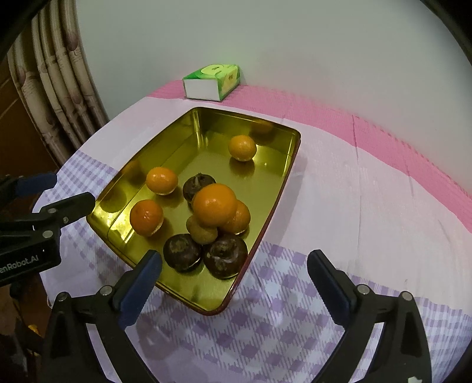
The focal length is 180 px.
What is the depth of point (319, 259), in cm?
9.1
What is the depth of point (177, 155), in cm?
26.5
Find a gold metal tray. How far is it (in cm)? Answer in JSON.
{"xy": [192, 145], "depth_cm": 27.6}
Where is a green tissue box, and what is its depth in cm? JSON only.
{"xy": [212, 83], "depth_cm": 33.9}
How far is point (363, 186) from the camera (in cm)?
22.9
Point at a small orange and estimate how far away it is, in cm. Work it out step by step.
Pixel: (161, 180)
Edges: (155, 193), (167, 168)
Apparent size = √((167 - 155)² + (193 - 168)²) = 28 px
True size ≈ 3.3 cm
Distance = focal length · true size / apparent size = 180 · 3.3 / 28 = 21.2 cm
